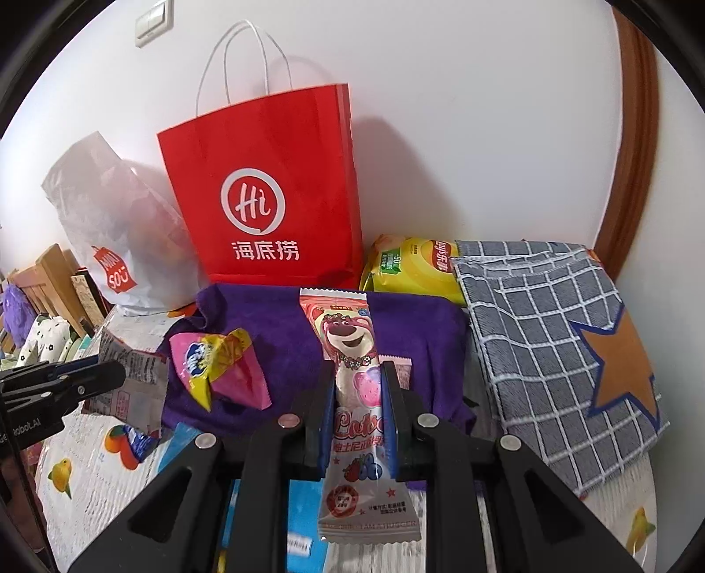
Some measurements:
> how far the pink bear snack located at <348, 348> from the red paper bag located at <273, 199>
21.9 centimetres.
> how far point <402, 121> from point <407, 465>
37.8 centimetres.
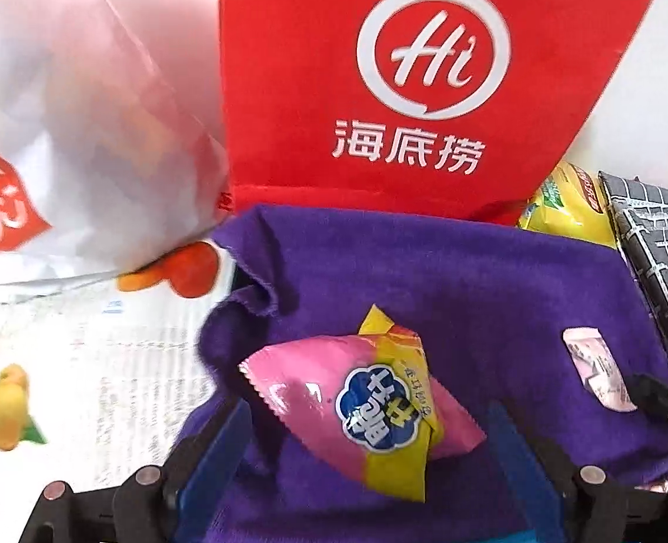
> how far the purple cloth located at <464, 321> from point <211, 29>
29.8 centimetres.
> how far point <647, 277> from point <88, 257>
45.5 centimetres.
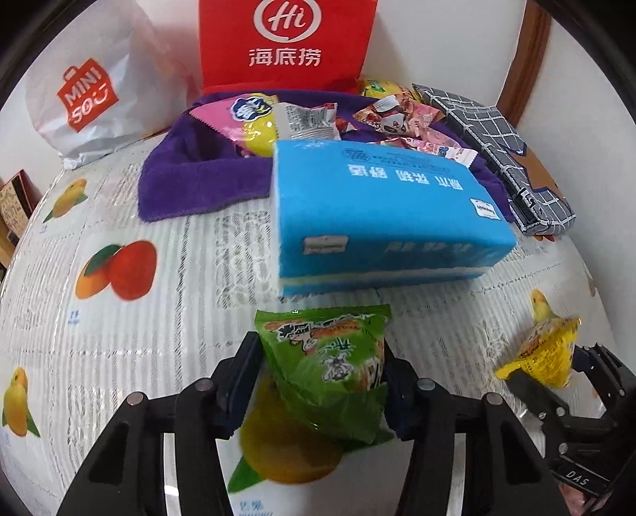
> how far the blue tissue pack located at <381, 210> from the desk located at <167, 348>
13.6 centimetres.
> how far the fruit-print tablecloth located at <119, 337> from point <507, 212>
38.9 centimetres.
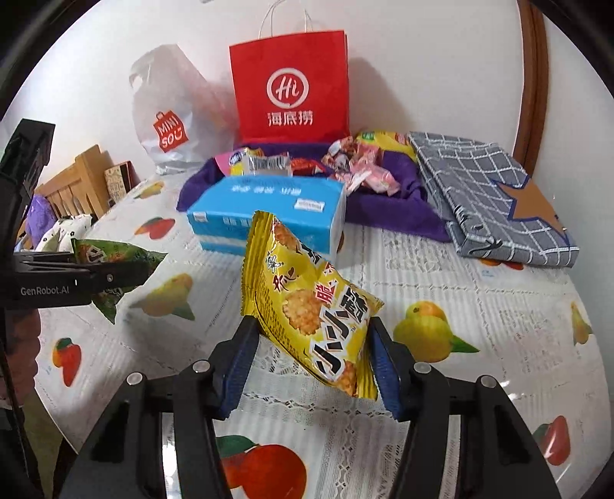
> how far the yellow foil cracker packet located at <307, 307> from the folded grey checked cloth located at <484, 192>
37.4 centimetres.
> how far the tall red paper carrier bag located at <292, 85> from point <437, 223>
35.6 centimetres.
